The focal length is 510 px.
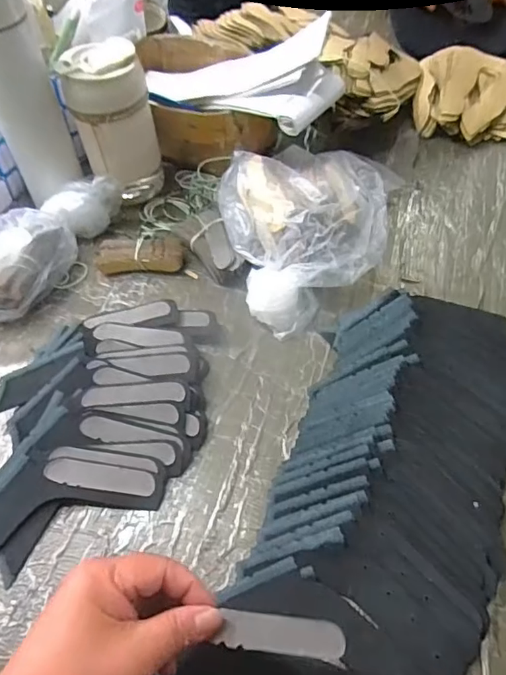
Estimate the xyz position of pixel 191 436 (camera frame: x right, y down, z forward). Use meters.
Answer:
(-0.050, 0.081, 0.417)

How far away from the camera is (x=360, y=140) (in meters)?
0.642

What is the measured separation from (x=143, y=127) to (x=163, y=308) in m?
0.208

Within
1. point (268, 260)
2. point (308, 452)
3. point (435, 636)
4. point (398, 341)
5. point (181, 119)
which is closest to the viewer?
point (435, 636)

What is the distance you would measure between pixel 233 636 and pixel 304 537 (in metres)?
0.090

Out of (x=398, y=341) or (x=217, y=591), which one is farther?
(x=398, y=341)

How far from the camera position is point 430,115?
2.050 feet

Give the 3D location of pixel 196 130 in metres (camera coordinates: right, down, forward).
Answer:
(-0.062, -0.228, 0.562)

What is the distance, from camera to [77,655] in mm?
251

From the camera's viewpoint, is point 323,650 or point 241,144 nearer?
point 323,650

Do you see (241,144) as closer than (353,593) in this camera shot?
No

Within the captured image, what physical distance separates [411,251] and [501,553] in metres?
0.294

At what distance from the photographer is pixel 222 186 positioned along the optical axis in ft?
1.730

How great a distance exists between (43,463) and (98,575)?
0.152 meters

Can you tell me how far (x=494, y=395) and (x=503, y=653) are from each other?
0.185 meters

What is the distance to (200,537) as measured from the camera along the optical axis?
0.379 m

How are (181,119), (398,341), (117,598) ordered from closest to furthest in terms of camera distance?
(117,598), (398,341), (181,119)

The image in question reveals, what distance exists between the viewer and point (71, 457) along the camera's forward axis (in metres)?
0.398

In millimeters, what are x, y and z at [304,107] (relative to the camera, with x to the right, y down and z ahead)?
(51, -229, 510)

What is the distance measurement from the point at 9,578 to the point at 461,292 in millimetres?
454

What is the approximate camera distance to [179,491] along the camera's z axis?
15.69 inches

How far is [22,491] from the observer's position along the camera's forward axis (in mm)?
387

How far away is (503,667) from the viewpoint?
32.0cm
